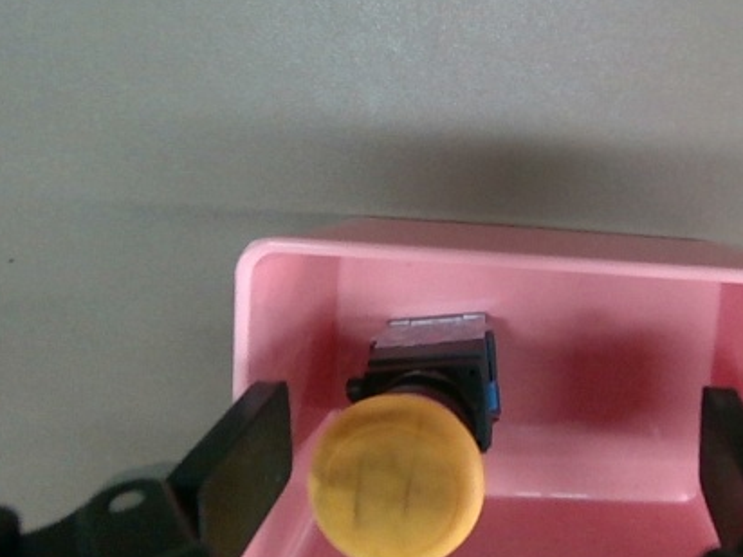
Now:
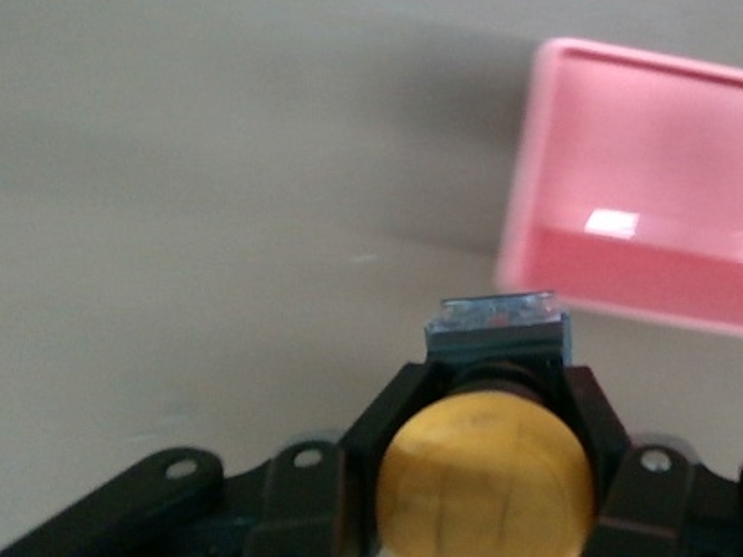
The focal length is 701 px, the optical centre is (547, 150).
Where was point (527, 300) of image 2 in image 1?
moved
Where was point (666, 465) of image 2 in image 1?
on the gripper
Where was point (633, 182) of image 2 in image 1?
hidden
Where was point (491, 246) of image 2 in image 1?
hidden
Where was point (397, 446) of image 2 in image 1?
on the gripper
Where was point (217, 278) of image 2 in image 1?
out of view
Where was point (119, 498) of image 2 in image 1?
on the gripper
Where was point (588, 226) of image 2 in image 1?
hidden
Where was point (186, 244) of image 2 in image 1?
out of view
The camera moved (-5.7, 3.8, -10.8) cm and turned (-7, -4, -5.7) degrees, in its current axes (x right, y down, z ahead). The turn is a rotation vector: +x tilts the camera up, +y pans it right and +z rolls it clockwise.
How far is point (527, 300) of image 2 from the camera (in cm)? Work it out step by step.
Match in image 1: it moved, so can't triangulate
Depth by eye ~ 18.5 cm
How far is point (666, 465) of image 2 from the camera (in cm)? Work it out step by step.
Match in image 1: it moves with the camera, so can't triangulate
Depth by eye ~ 11.6 cm
